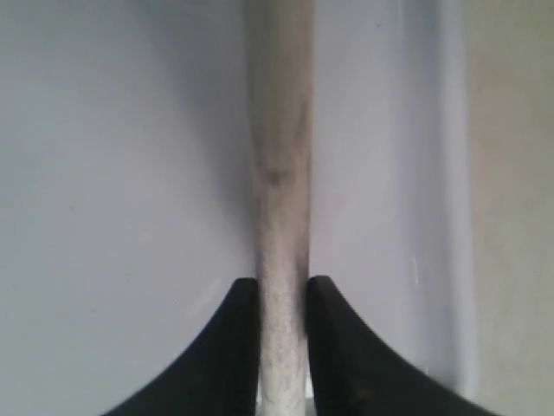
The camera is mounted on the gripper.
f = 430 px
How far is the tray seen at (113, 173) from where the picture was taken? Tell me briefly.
The z-distance from the camera to the tray seen at (113, 173) is 13.3 centimetres.
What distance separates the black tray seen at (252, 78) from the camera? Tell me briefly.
I can't spot any black tray.
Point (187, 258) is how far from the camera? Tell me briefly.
The distance from the camera to point (187, 258) is 13.9 centimetres.
